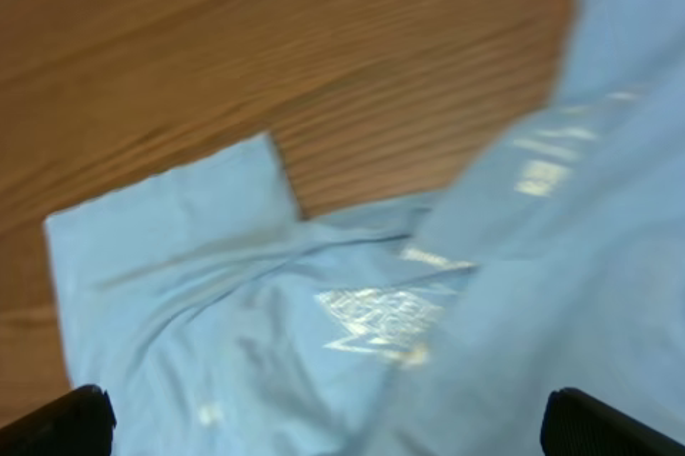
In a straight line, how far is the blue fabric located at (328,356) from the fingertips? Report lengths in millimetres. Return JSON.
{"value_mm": 197}

